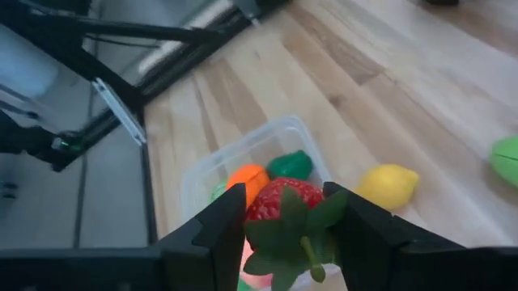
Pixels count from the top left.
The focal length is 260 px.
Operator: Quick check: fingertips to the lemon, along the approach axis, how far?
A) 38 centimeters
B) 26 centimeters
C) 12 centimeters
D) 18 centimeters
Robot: C)
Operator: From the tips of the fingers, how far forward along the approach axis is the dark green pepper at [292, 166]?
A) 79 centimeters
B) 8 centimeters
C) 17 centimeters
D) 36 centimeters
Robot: C)
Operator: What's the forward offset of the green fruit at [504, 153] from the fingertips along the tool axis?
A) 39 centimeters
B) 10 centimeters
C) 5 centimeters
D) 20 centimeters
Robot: B)
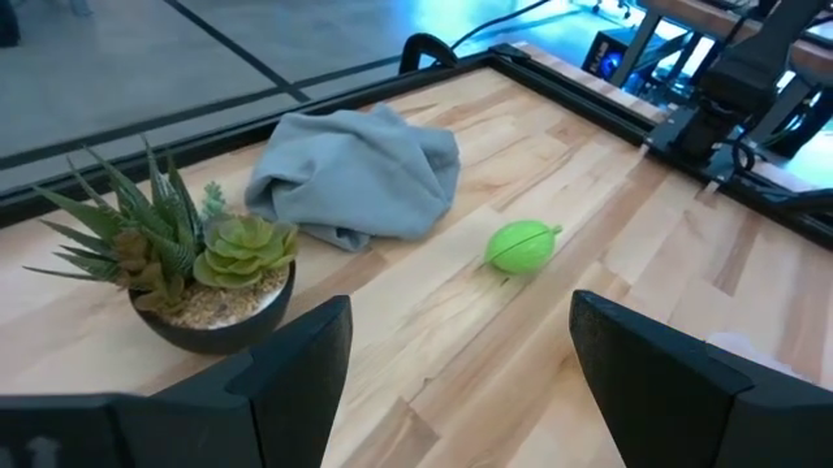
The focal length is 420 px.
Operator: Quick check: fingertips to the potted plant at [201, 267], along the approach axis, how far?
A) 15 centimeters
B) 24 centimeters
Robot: A)
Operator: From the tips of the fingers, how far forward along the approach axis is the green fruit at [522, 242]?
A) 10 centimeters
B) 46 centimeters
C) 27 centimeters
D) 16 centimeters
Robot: C)
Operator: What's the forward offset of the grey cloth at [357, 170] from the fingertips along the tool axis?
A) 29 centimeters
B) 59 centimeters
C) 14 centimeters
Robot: A)
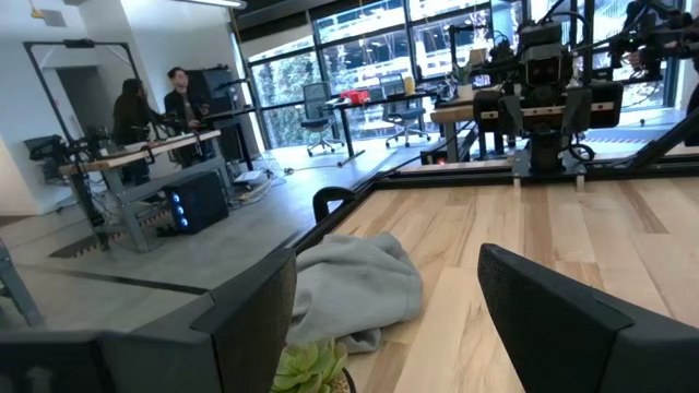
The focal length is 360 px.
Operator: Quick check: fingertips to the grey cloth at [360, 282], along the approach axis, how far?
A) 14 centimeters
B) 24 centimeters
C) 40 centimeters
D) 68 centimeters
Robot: B)
